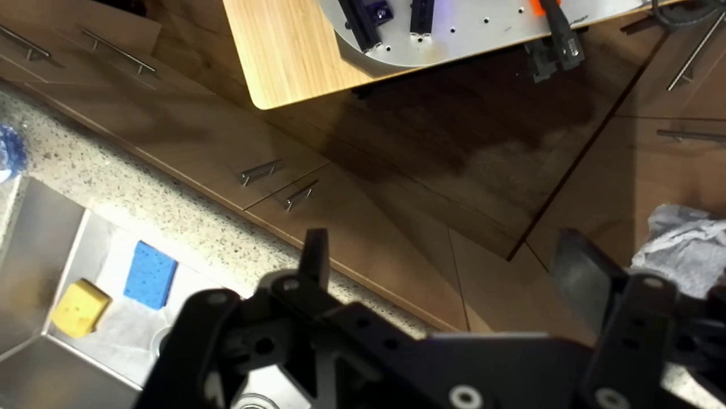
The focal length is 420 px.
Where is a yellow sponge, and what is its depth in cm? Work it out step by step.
Pixel: (80, 307)
Endpoints: (60, 297), (98, 320)
Size in pixels = sqrt((98 - 60)**2 + (320 - 297)**2) = 44 px
Real size ~ 8.2 cm
Depth = focal length * real size / size in pixels = 420 * 8.2 / 44 = 78.3 cm
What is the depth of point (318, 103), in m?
1.312
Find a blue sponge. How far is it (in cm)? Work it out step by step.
Pixel: (150, 275)
Endpoints: (129, 270), (171, 282)
Size in pixels = sqrt((171 - 129)**2 + (282 - 270)**2) = 44 px
Real size ~ 8.2 cm
Depth = focal length * real size / size in pixels = 420 * 8.2 / 44 = 78.3 cm
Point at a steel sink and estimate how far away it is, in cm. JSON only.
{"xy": [39, 250], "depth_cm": 67.7}
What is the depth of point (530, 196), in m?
1.274
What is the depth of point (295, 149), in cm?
111.5
